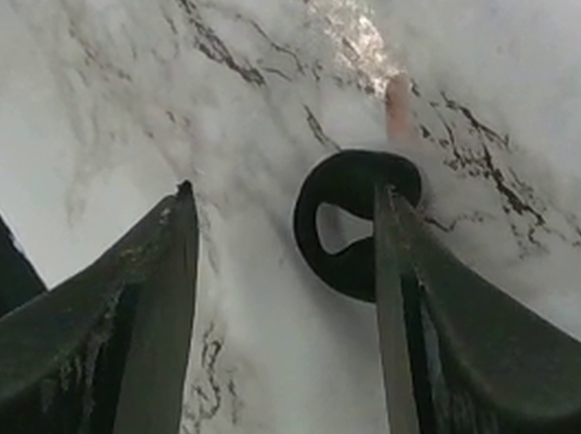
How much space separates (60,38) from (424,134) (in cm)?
8.0

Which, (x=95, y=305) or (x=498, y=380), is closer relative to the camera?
(x=498, y=380)

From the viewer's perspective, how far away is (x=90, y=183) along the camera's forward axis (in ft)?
0.61

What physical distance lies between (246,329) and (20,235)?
0.187ft

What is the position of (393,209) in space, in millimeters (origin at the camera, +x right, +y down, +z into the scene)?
(17, -2, 139)

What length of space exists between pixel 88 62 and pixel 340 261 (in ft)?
0.22

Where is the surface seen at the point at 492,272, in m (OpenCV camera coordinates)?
(0.037, 0.010, 0.161)

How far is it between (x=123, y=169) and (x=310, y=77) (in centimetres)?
4.7

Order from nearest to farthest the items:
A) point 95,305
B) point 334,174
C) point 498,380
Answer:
point 498,380 < point 95,305 < point 334,174

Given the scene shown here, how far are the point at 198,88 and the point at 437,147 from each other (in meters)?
0.05

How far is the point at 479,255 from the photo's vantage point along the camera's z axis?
161 mm

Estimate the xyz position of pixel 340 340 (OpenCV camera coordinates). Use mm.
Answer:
(10, 24, 176)

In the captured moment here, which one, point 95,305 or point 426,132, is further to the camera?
point 426,132

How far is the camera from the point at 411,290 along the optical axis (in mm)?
105

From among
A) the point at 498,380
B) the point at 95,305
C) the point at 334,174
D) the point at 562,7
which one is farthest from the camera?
the point at 334,174

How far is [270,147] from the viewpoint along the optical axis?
170 mm

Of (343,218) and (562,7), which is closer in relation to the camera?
(562,7)

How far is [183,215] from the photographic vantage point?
0.462 feet

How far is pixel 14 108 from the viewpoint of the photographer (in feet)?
0.62

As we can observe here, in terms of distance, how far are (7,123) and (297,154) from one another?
68 millimetres

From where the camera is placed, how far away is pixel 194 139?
176 millimetres

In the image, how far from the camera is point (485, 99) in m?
0.15

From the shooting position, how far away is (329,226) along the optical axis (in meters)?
0.17
